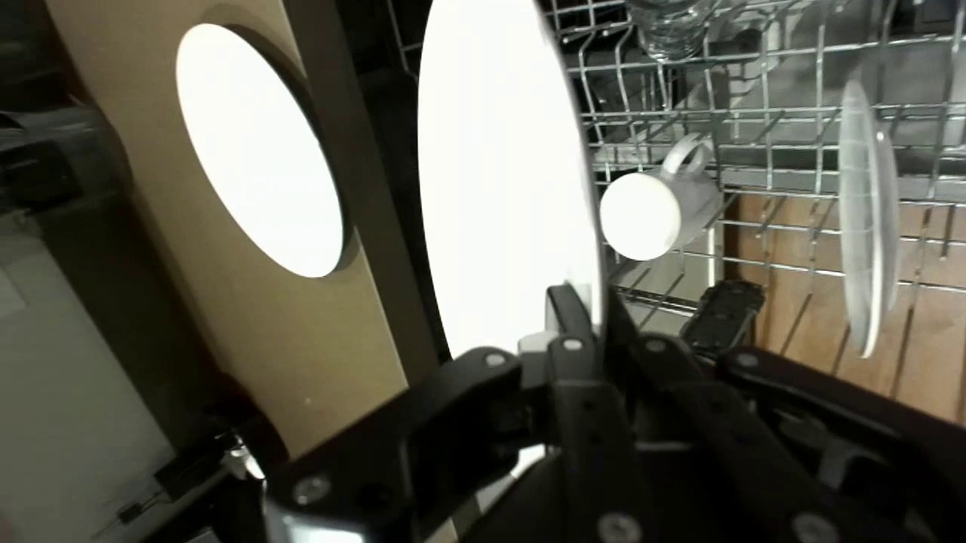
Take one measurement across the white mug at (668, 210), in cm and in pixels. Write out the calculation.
Real span ≈ 7.8 cm
Edges: (645, 173), (688, 242)
Span in pixels = √((688 - 645)² + (242 - 173)²) = 81 px
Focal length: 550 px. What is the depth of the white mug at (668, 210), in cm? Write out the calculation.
Depth = focal length × real span / span in pixels = 550 × 7.8 / 81 = 53.0 cm
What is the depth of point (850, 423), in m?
0.102
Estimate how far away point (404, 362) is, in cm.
48.4
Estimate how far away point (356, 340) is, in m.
0.515
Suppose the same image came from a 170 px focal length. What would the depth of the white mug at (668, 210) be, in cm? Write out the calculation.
Depth = focal length × real span / span in pixels = 170 × 7.8 / 81 = 16.4 cm
